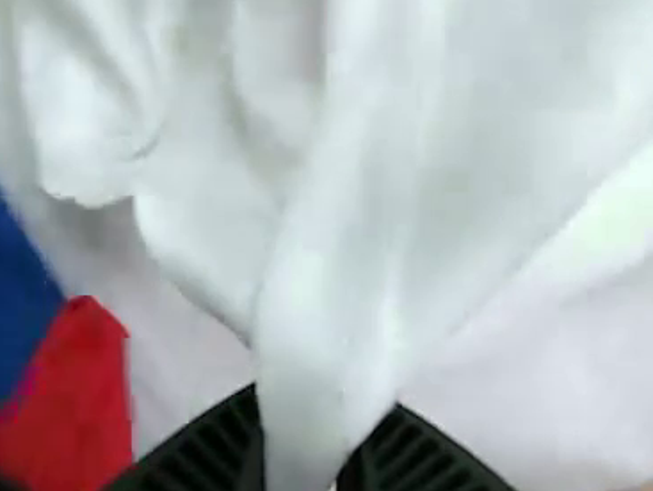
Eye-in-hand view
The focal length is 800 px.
> Camera distance of the white shirt at (467, 121) in centimetres? No need to be exact.
Depth: 15 centimetres.
> the depth at the surface at (511, 43) in centimetres? No need to be exact.
15 centimetres, roughly.
> How far off is the surface at (0, 285) from whoever took this picture in centimetres? No need to be exact.
The depth is 18 centimetres.
> whats closer to the camera the surface at (9, 166) or the surface at (499, 48)
The surface at (499, 48), by the look of it.
> Please tell me the depth of the surface at (8, 353) as seen from the camera. (Unit: centimetres) No need to be exact.
It's roughly 18 centimetres from the lens.
